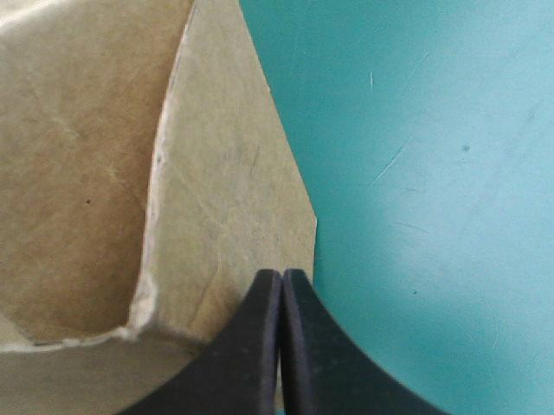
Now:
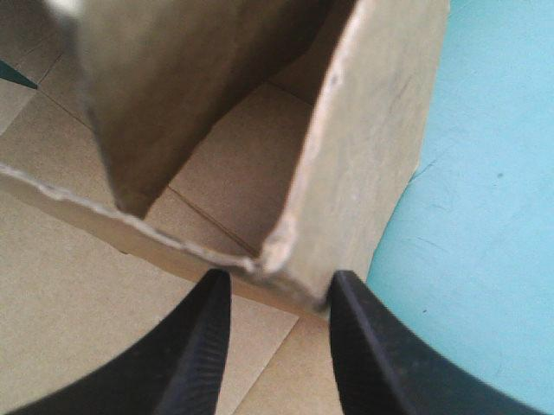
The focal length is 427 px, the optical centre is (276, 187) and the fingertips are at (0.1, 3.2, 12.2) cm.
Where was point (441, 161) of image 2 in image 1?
[408, 145]
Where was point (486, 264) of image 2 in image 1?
[467, 237]
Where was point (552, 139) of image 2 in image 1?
[513, 103]
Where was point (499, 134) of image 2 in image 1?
[460, 108]
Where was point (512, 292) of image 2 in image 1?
[500, 258]
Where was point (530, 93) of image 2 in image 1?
[482, 66]
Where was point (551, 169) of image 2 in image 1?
[517, 131]
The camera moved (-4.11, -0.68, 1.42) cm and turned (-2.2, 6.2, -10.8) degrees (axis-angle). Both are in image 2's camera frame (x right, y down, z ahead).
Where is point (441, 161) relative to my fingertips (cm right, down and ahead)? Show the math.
In image 1: (408, 145)
Lens distortion: small
Without the rotation = (408, 145) rotated by (2.2, -6.2, 10.8) degrees = (366, 150)
Disparity in x = 366 - 441 = -75 px
Pixels from centre = 366 - 276 = 90 px
Depth = (focal length * move right - pixels from centre * move ahead) / disparity = (427 * (-4.11) - 90 * 1.42) / (-75) = (-1754.97 - 127.8) / (-75) = -1882.77 / (-75) = 25.1 cm
Right of the camera = (x - centre x) * depth / focal length = (441 - 276) * 25.1 / 427 = 9.7 cm
Down from the camera = (y - centre y) * depth / focal length = (161 - 187) * 25.1 / 427 = -1.5 cm
From the fingertips = (right, down, depth) - fingertips = (9.7, -1.5, 25.1) - (0.1, 3.2, 12.2) = (9.6, -4.7, 12.9) cm
Would closing now pinch that exact spot? no
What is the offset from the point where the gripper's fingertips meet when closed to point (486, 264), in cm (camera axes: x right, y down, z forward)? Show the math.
In image 1: (467, 237)
Lens distortion: small
Without the rotation = (467, 237) rotated by (2.2, -6.2, 10.8) degrees = (403, 248)
Disparity in x = 403 - 486 = -83 px
Pixels from centre = 403 - 276 = 127 px
Depth = (focal length * move right - pixels from centre * move ahead) / disparity = (427 * (-4.11) - 127 * 1.42) / (-83) = (-1754.97 - 180.34) / (-83) = -1935.31 / (-83) = 23.3 cm
Right of the camera = (x - centre x) * depth / focal length = (486 - 276) * 23.3 / 427 = 11.5 cm
Down from the camera = (y - centre y) * depth / focal length = (264 - 187) * 23.3 / 427 = 4.2 cm
From the fingertips = (right, down, depth) - fingertips = (11.5, 4.2, 23.3) - (0.1, 3.2, 12.2) = (11.4, 1.0, 11.1) cm
Would closing now pinch that exact spot? no
